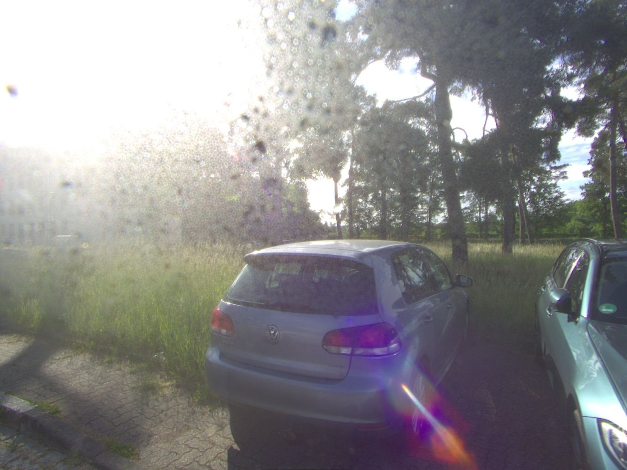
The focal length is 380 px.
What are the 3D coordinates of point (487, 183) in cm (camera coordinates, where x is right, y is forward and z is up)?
(330, 741, 94)

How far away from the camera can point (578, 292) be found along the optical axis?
11.1ft

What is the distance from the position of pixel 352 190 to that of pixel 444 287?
45688mm

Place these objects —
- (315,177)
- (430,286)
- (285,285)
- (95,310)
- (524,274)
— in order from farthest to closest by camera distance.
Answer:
(315,177), (524,274), (95,310), (430,286), (285,285)

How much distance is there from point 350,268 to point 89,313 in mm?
4749

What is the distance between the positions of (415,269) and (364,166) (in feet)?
169

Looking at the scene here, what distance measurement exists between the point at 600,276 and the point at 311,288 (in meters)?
2.15

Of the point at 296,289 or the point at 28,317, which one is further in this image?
the point at 28,317

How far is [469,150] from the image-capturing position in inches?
436

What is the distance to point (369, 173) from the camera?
176 ft

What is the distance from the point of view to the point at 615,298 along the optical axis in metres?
3.39

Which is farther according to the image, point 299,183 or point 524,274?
point 299,183

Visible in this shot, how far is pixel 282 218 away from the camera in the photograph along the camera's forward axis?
22.0 m

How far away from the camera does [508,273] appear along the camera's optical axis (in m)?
11.0

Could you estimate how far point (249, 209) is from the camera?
22591mm

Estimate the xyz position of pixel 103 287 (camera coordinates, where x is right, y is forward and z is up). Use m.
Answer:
(-3.44, 6.19, -0.82)

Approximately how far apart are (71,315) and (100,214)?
50.9 metres

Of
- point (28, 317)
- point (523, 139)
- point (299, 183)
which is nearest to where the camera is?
point (28, 317)

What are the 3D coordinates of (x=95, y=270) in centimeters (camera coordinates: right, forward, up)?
(-386, 671, -60)

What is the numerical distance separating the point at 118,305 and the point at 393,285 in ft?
15.5

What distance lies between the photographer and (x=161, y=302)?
5.67m

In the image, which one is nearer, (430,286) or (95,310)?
(430,286)

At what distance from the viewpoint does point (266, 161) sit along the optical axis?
2201cm
